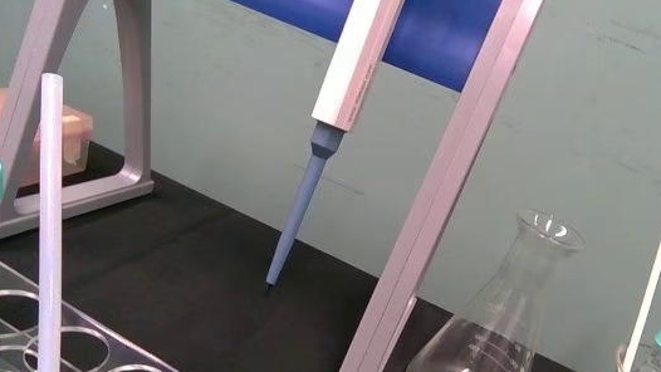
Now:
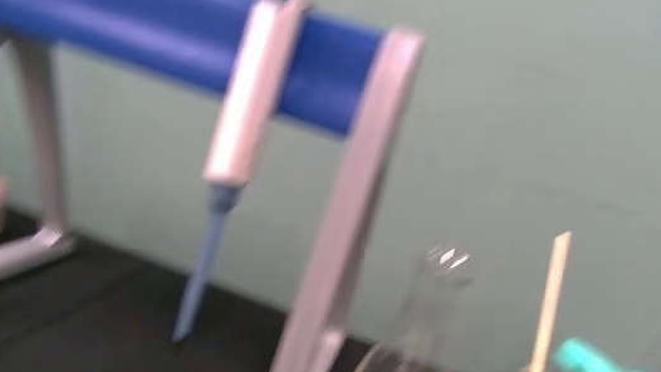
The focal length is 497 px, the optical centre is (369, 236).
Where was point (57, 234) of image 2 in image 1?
[140, 172]
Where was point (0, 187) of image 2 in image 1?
[90, 122]
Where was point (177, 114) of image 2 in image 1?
[252, 63]
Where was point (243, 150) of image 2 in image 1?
[351, 94]
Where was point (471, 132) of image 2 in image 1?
[558, 99]
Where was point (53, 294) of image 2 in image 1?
[136, 231]
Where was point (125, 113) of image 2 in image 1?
[200, 59]
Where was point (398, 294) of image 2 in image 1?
[461, 263]
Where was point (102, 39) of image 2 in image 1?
out of view
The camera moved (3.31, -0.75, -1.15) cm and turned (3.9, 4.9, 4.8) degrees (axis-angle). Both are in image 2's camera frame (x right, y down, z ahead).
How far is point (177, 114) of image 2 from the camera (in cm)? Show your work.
Same point in image 1: (252, 63)
Lens distortion: small
Without the rotation = (252, 63) rotated by (-3.9, -4.9, -4.8) degrees = (196, 108)
Shift in x = 196 − 177 = 19 px
Pixels from centre = 196 − 369 = -173 px
Depth = (focal length × move right − pixels from centre × move ahead) / shift = (497 × 3.31 − (-173) × (-1.15)) / 19 = (1645.07 − 198.95) / 19 = 1446.12 / 19 = 76.1 cm
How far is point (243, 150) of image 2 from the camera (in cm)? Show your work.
Same point in image 1: (351, 94)
Lens distortion: small
Without the rotation = (351, 94) rotated by (-3.9, -4.9, -4.8) degrees = (299, 133)
Shift in x = 299 − 243 = 56 px
Pixels from centre = 299 − 369 = -70 px
Depth = (focal length × move right − pixels from centre × move ahead) / shift = (497 × 3.31 − (-70) × (-1.15)) / 56 = (1645.07 − 80.5) / 56 = 1564.57 / 56 = 27.9 cm
